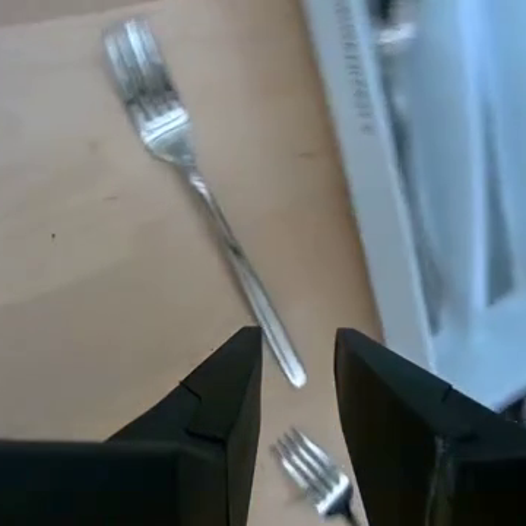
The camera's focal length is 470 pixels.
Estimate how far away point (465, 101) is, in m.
0.209
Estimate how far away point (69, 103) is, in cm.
17.6
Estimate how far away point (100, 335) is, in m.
0.192
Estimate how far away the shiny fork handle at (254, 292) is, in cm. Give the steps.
Actual size ≈ 11.6 cm
Edge pixels: (191, 166), (301, 386)
Apparent size = √((301 - 191)² + (386 - 166)²) = 246 px
Depth = focal length × actual size / apparent size = 470 × 11.6 / 246 = 22.2 cm
